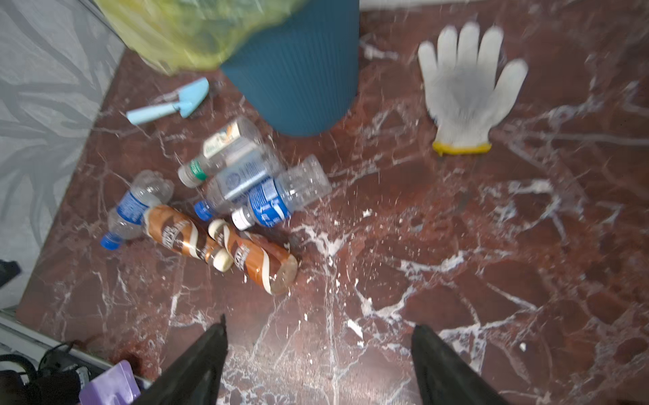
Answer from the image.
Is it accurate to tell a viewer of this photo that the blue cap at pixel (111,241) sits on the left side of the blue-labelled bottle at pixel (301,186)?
yes
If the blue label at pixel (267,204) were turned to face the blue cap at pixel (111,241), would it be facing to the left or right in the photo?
left
